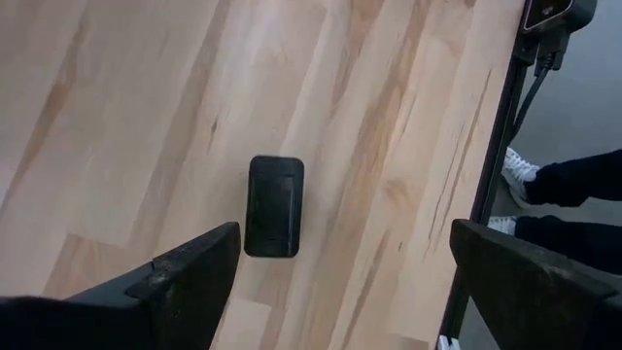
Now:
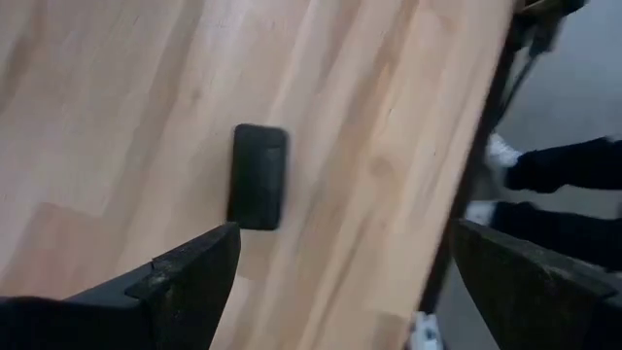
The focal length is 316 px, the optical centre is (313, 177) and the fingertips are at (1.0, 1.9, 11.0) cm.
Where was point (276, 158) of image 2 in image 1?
[291, 187]
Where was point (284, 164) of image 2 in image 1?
[300, 192]
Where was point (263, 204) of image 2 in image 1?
[280, 233]
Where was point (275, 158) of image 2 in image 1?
[290, 187]
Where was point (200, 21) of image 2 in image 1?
[216, 61]
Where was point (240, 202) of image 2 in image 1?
[257, 232]
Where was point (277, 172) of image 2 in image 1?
[293, 200]
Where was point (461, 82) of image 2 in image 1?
[470, 101]
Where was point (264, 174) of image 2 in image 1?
[280, 203]
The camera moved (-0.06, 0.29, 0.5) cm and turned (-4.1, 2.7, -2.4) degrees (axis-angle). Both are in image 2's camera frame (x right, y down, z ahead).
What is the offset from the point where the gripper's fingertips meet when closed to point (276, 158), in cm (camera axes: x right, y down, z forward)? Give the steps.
Match in image 1: (291, 187)
Lens distortion: small
Corrected for the turn = (291, 187) rotated by (4.1, -2.7, 2.4) degrees = (276, 163)
Disparity in y = 163 - 158 = 5 px, too small to triangulate
Depth ~ 17.4 cm
Right of the camera = (x - centre x) * depth / focal length = (276 - 313) * 17.4 / 316 = -2.0 cm
Down from the camera = (y - centre y) * depth / focal length = (158 - 177) * 17.4 / 316 = -1.0 cm
Offset = (right, down, depth) - fingertips = (-2.0, -1.0, 17.4) - (1.0, 1.9, 11.0) = (-3.0, -2.9, 6.4) cm
Would closing now pinch that exact spot? no
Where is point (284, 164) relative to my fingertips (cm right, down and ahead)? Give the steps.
Match in image 1: (300, 192)
Lens distortion: small
Corrected for the turn = (300, 192) rotated by (4.1, -2.7, 2.4) degrees = (285, 169)
Disparity in y = 169 - 164 = 5 px, too small to triangulate
Depth ~ 17.6 cm
Right of the camera = (x - centre x) * depth / focal length = (284 - 313) * 17.6 / 316 = -1.6 cm
Down from the camera = (y - centre y) * depth / focal length = (164 - 177) * 17.6 / 316 = -0.7 cm
Offset = (right, down, depth) - fingertips = (-1.6, -0.7, 17.6) - (1.0, 1.9, 11.0) = (-2.6, -2.6, 6.6) cm
Would closing now pinch that exact spot? no
